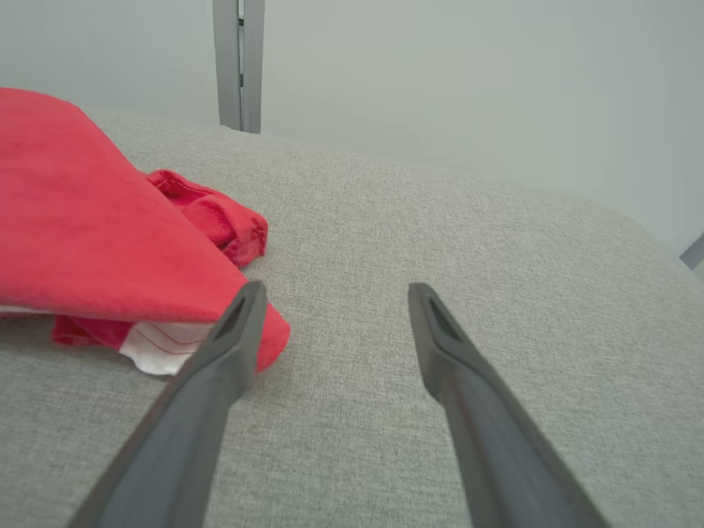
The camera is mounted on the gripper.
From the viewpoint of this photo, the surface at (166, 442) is 0.058 m away.
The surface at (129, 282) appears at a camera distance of 0.130 m.
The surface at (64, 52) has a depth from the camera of 0.560 m.
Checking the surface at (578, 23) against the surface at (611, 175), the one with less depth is the surface at (578, 23).
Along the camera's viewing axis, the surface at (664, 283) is 0.299 m out.
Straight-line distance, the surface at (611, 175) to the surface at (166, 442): 0.839 m.
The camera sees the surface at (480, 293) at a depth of 0.234 m.
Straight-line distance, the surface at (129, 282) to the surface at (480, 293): 0.194 m.
